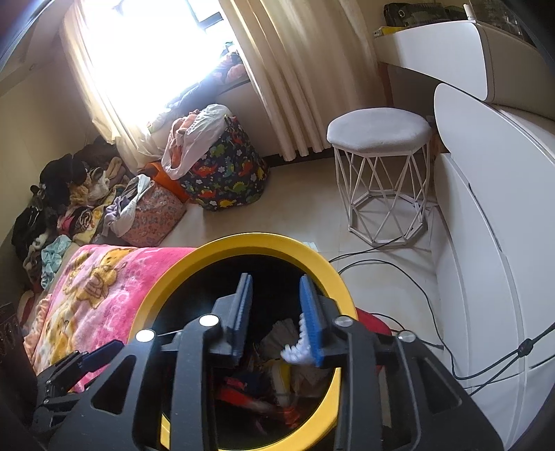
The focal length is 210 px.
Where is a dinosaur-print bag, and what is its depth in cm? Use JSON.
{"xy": [230, 174], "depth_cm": 113.2}
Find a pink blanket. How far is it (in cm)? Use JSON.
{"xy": [101, 288], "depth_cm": 35.7}
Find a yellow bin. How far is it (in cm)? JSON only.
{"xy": [269, 246], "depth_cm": 24.7}
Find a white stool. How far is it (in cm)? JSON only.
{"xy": [374, 133], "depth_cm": 51.6}
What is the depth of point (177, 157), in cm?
105.4
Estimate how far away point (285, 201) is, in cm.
118.6
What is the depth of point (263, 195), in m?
1.305
